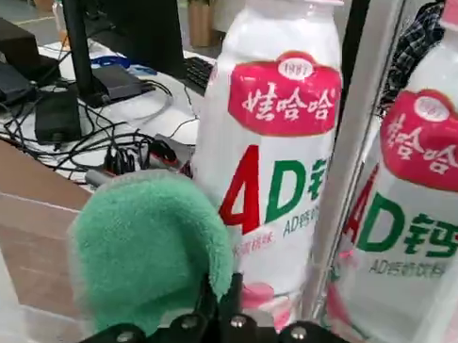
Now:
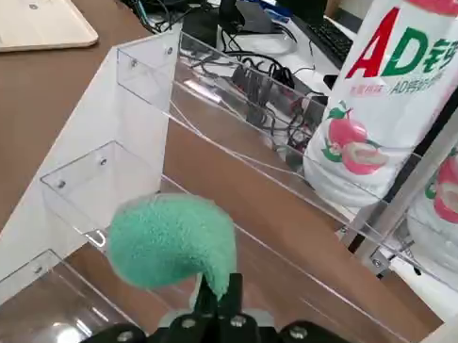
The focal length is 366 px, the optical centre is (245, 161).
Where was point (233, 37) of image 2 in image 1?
[99, 111]
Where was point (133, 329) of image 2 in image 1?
on the gripper
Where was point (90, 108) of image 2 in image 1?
out of view
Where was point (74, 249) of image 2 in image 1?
out of view
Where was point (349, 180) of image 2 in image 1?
out of view
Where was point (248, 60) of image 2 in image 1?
[121, 134]
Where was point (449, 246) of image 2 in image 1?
out of view
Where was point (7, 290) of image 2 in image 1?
out of view
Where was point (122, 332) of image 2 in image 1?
on the gripper
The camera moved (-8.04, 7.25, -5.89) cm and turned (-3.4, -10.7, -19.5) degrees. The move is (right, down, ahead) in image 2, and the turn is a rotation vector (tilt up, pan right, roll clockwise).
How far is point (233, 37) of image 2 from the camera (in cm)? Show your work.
Same point in image 1: (99, 111)
Lens distortion: small
Without the rotation = (99, 111) rotated by (3.4, 10.7, 19.5) degrees = (198, 59)
Shift in x = 198 − 233 = -35 px
Pixels from centre = 198 − 245 = -47 px
Depth = (focal length × move right − pixels from centre × move ahead) / shift = (366 × (-8.04) − (-47) × (-5.89)) / (-35) = (-2942.64 − 276.83) / (-35) = -3219.47 / (-35) = 92.0 cm
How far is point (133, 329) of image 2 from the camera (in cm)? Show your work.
Same point in image 1: it moves with the camera, so can't triangulate
Depth ≈ 10.5 cm
